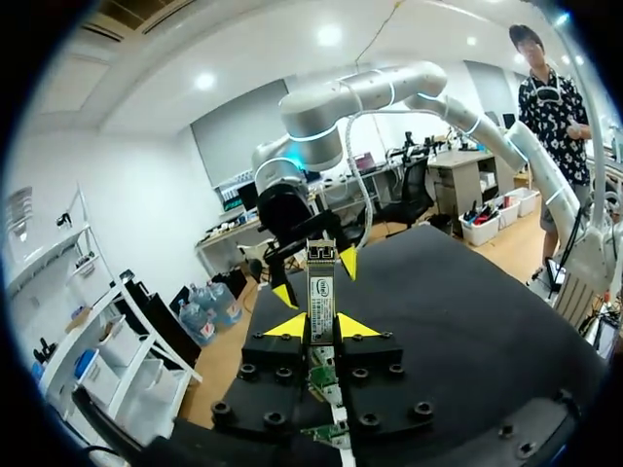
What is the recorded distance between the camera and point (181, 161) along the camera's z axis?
2489mm

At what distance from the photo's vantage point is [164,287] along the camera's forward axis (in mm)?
1738

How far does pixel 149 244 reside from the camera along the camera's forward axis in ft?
5.525

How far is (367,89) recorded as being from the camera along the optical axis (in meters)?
0.323

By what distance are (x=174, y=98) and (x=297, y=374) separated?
9.019 feet

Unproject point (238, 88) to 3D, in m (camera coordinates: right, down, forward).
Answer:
(-1.147, -2.094, 2.123)

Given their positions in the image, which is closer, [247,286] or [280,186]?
[280,186]

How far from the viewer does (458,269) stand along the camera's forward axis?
17.15 inches

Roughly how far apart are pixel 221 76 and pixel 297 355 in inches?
106.07

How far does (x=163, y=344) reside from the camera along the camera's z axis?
100.6cm

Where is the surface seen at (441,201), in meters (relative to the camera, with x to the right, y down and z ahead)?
(1.283, -0.385, 1.896)

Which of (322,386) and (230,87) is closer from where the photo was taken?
(322,386)

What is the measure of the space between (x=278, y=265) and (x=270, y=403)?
0.858 ft

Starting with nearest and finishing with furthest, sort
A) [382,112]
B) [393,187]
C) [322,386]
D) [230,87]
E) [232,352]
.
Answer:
[322,386] < [382,112] < [232,352] < [230,87] < [393,187]

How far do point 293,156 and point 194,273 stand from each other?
261.5 centimetres

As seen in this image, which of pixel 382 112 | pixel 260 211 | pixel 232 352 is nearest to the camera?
pixel 260 211

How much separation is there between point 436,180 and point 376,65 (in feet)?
7.225

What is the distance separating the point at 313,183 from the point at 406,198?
4.730 feet

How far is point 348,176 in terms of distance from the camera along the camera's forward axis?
103.59 inches

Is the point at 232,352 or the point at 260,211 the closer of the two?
the point at 260,211

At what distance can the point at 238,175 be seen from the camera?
2965 millimetres

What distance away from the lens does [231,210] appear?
3.158 metres

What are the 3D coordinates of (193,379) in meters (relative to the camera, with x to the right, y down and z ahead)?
(-1.091, 1.212, 1.172)
